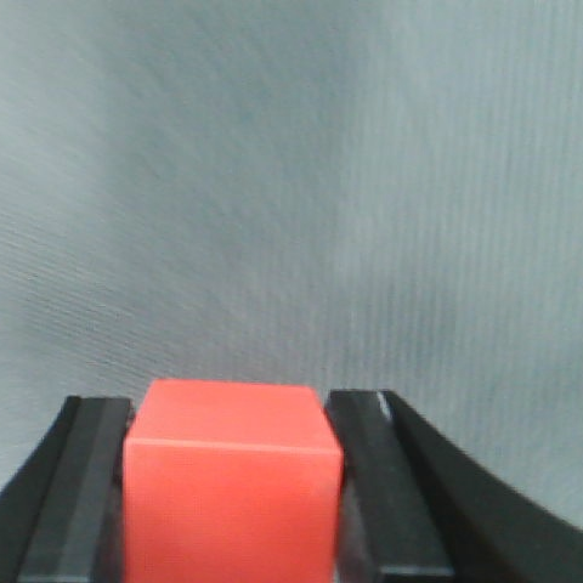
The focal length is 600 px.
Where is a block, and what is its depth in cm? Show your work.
Position in the image: (235, 464)
Opposite edges: (124, 481), (340, 481)
Size in pixels = 340 - 124 = 216 px
Actual size: about 3.3 cm
Depth = focal length * actual size / size in pixels = 600 * 3.3 / 216 = 9.2 cm
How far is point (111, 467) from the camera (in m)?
0.089
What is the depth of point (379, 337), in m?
0.138
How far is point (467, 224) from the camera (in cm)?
13.5
